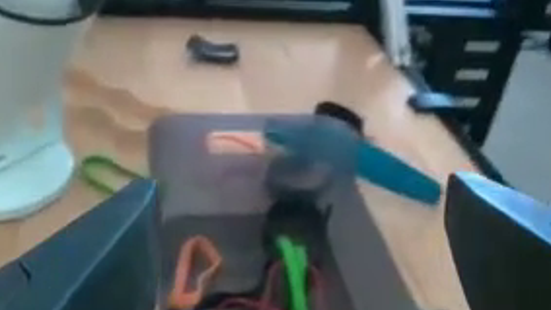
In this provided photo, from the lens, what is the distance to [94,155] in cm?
50.8

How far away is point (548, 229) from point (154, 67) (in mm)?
593

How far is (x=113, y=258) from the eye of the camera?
0.08 metres

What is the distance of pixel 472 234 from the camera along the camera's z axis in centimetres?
10.0

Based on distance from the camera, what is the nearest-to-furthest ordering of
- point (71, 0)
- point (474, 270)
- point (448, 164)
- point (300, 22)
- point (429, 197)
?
1. point (474, 270)
2. point (71, 0)
3. point (429, 197)
4. point (448, 164)
5. point (300, 22)

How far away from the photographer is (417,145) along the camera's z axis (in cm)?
59.7

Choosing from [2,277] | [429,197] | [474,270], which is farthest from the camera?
[429,197]

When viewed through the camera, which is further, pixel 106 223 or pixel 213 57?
pixel 213 57

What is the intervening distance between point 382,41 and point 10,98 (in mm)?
511

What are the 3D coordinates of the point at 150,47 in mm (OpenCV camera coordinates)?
(-138, -119, 683)

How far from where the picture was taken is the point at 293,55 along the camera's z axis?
0.72 meters

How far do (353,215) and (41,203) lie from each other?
219mm

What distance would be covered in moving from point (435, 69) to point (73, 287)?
2.925 ft

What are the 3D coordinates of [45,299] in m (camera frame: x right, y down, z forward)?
(-0.024, 0.015, 0.066)

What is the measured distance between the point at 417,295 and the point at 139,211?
0.38m

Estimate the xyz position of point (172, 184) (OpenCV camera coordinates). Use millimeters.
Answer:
(-72, 20, 442)

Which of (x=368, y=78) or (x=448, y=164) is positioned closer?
(x=448, y=164)

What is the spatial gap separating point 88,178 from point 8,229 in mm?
73

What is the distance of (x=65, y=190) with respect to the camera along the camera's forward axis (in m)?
0.47

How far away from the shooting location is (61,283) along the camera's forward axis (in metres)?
0.07

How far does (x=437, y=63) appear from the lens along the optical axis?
90.8 centimetres

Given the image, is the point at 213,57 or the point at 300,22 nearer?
the point at 213,57

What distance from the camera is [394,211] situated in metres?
0.51
